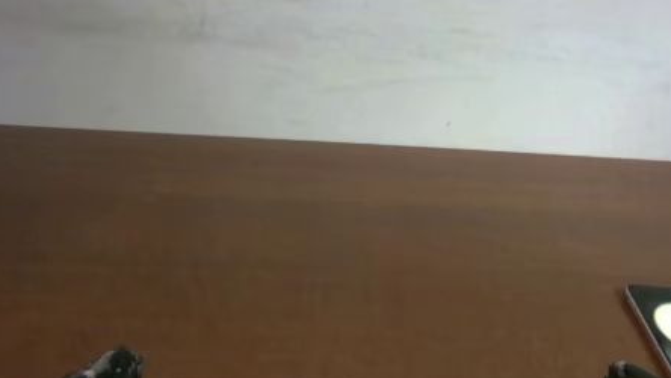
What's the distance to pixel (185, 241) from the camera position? roughly 43.1 centimeters
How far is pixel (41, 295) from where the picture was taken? roughly 36.7 centimeters
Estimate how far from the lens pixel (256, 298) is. roughly 36.9 centimeters
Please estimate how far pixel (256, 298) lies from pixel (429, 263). roughly 14.6 centimeters
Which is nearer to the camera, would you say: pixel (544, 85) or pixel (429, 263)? pixel (429, 263)
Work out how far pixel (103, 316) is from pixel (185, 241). roughly 9.8 centimeters
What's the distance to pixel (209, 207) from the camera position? roughly 48.1 centimeters
